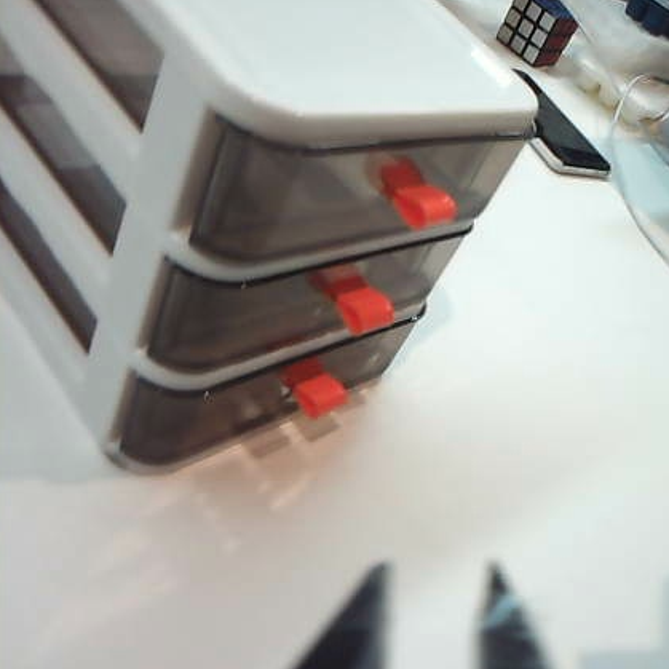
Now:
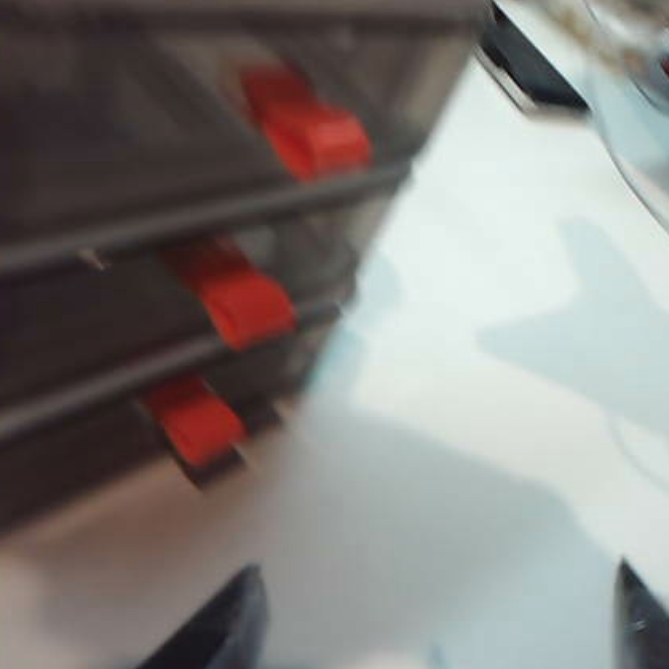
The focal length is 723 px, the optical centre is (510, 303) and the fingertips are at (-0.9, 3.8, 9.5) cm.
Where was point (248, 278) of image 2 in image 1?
[366, 290]
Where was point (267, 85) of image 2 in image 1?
[396, 174]
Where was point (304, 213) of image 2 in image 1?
[395, 252]
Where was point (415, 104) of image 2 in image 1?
[480, 182]
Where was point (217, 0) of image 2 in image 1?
[378, 132]
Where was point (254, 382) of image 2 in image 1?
[348, 372]
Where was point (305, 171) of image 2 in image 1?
[417, 223]
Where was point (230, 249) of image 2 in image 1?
[354, 272]
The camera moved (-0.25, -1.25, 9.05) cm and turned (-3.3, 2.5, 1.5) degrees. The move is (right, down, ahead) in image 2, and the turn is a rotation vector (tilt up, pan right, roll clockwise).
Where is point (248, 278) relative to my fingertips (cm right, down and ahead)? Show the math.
Match in image 1: (366, 290)
Lens distortion: small
Without the rotation = (366, 290) rotated by (3.3, -2.5, -1.5) degrees = (332, 252)
Parallax in x = 332 - 248 = 84 px
Pixels from centre = 332 - 510 = -178 px
Depth = (focal length * move right - pixels from centre * move ahead) / parallax = (723 * (-0.25) - (-178) * 9.05) / 84 = (-180.75 - (-1610.9)) / 84 = 1430.15 / 84 = 17.0 cm
Right of the camera = (x - centre x) * depth / focal length = (248 - 510) * 17.0 / 723 = -6.2 cm
Down from the camera = (y - centre y) * depth / focal length = (278 - 303) * 17.0 / 723 = -0.6 cm
Offset = (right, down, depth) - fingertips = (-6.2, -0.6, 17.0) - (-0.9, 3.8, 9.5) = (-5.3, -4.4, 7.5) cm
Between the fingers? no
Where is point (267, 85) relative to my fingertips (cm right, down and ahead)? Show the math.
Match in image 1: (396, 174)
Lens distortion: small
Without the rotation = (396, 174) rotated by (3.3, -2.5, -1.5) degrees = (358, 133)
Parallax in x = 358 - 267 = 91 px
Pixels from centre = 358 - 510 = -152 px
Depth = (focal length * move right - pixels from centre * move ahead) / parallax = (723 * (-0.25) - (-152) * 9.05) / 91 = (-180.75 - (-1375.6)) / 91 = 1194.85 / 91 = 13.1 cm
Right of the camera = (x - centre x) * depth / focal length = (267 - 510) * 13.1 / 723 = -4.4 cm
Down from the camera = (y - centre y) * depth / focal length = (85 - 303) * 13.1 / 723 = -3.9 cm
Offset = (right, down, depth) - fingertips = (-4.4, -3.9, 13.1) - (-0.9, 3.8, 9.5) = (-3.5, -7.7, 3.6) cm
Between the fingers? no
